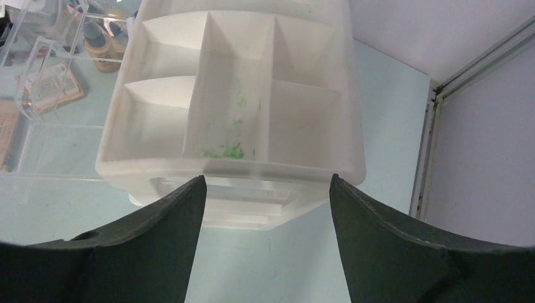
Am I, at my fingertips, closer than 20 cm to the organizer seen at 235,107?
yes
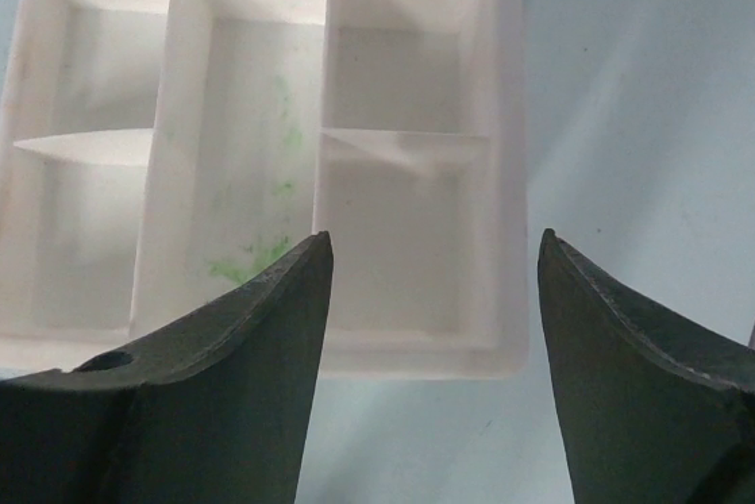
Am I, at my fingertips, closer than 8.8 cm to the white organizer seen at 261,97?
no
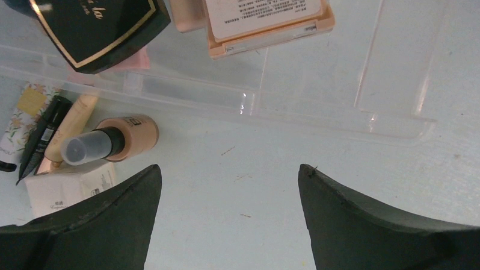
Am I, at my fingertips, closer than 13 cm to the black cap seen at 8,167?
no
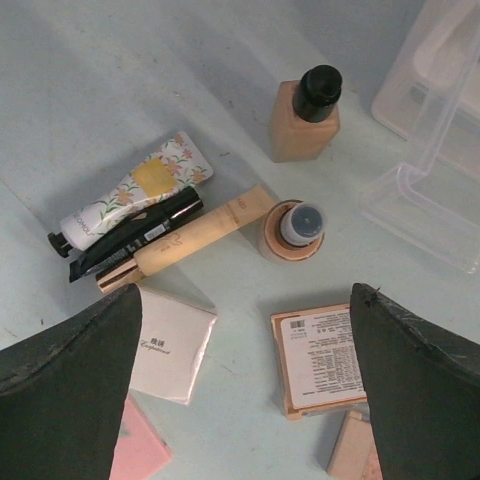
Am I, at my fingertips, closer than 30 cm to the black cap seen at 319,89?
yes
